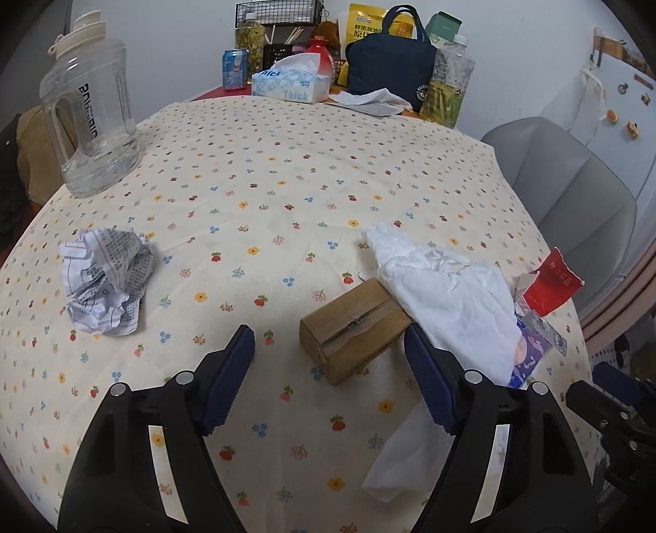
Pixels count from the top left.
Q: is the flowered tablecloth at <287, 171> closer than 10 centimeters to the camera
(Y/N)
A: N
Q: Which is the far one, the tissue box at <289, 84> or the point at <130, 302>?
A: The tissue box at <289, 84>
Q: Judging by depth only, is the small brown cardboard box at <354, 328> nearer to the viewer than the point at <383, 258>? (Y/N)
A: Y
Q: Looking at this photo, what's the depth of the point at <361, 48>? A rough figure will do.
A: 42 centimeters
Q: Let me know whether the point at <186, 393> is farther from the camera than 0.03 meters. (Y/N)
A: Y
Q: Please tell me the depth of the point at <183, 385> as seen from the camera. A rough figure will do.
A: 6 centimeters
